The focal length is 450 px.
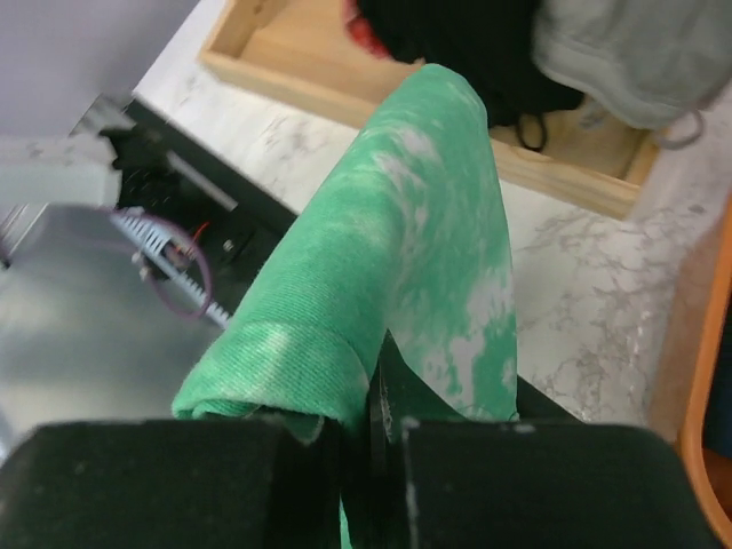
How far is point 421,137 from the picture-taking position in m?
0.152

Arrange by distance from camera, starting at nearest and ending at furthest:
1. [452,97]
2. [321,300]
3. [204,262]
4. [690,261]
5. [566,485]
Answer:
1. [566,485]
2. [321,300]
3. [452,97]
4. [690,261]
5. [204,262]

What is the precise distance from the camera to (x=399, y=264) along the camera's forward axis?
0.398ft

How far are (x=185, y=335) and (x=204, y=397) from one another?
52.7 centimetres

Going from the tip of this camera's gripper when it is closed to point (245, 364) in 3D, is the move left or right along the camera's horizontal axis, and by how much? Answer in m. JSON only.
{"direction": "left", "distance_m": 0.019}

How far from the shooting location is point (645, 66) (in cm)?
29.9

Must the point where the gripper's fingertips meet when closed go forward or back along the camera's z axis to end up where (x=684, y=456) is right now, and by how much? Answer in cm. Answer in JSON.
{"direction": "forward", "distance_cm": 9.4}

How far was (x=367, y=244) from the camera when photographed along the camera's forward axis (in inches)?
4.28

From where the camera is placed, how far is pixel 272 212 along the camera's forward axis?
0.571m

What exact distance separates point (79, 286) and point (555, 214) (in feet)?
2.108

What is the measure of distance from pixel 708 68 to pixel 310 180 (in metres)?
0.405

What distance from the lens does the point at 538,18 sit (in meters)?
0.332

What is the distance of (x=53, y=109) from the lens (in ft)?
2.262

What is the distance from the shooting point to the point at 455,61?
30.9 centimetres

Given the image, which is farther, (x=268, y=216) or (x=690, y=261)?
(x=268, y=216)

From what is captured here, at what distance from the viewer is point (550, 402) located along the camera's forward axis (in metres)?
0.421

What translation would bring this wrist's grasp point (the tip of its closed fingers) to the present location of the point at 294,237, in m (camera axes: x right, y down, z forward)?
(-0.015, -0.030, -0.039)

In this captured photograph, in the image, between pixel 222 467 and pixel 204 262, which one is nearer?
pixel 222 467

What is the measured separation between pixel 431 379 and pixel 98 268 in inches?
24.79

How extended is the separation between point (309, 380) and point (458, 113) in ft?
0.431

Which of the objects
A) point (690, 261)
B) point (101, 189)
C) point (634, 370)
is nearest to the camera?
point (690, 261)

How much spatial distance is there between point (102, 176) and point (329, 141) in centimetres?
26.1

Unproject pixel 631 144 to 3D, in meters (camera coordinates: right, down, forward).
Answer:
(0.265, -0.129, 0.437)

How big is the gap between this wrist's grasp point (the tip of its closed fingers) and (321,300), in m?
0.060

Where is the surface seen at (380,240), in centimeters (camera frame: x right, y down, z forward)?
(0.4, -0.9, 11.3)

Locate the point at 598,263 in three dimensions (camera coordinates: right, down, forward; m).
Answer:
(0.230, -0.012, 0.435)
